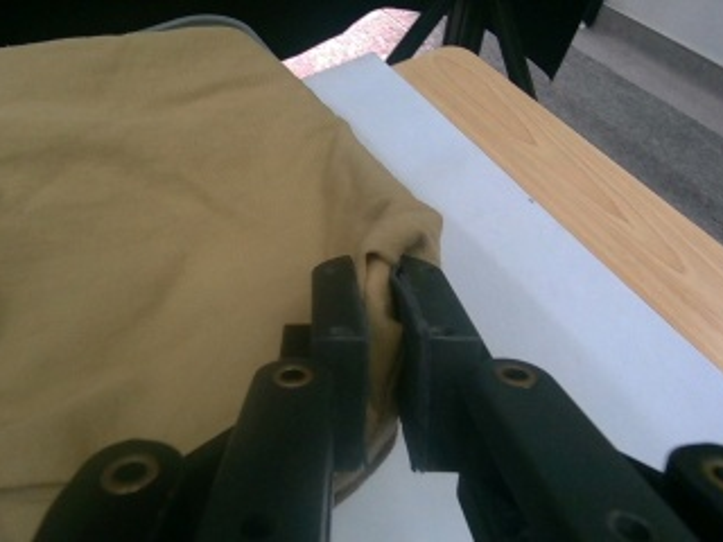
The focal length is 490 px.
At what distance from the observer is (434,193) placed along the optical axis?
0.343 metres

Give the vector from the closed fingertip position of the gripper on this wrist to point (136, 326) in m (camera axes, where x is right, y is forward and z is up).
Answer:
(-0.078, 0.049, -0.012)

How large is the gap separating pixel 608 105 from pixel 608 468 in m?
1.595

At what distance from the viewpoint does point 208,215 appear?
180 millimetres

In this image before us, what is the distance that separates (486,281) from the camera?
30.7cm

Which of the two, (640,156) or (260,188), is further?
(640,156)

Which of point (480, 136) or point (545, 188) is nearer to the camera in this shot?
point (545, 188)

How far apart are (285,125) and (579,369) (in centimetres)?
20.4

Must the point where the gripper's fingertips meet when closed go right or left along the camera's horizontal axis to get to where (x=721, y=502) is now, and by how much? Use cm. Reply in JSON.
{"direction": "right", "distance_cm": 3.7}

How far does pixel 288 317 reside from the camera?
171 millimetres

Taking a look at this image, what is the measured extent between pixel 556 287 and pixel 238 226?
208 mm

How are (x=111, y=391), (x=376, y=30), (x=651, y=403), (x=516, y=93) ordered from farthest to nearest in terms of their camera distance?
(x=376, y=30), (x=516, y=93), (x=651, y=403), (x=111, y=391)

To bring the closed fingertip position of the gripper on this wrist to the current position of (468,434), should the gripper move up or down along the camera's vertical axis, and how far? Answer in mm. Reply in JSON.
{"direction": "down", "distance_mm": 18}

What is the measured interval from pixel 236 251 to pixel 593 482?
146 mm

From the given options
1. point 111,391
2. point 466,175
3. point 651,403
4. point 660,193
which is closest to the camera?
point 111,391

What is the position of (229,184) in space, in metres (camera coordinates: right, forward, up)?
(-0.051, 0.186, 0.034)

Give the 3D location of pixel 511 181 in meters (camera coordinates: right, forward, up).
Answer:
(0.105, 0.352, 0.063)

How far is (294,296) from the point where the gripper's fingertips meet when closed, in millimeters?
67

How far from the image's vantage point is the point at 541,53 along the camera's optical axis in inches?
48.29

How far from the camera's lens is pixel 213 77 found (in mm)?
200

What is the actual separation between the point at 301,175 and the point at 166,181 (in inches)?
2.04

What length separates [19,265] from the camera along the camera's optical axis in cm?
15.8

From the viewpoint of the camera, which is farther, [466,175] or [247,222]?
[466,175]

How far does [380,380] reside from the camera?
88mm

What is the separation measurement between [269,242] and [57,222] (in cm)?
7.5

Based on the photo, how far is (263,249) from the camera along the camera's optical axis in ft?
0.587

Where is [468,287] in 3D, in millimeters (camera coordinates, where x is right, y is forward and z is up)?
(64, 303, -10)
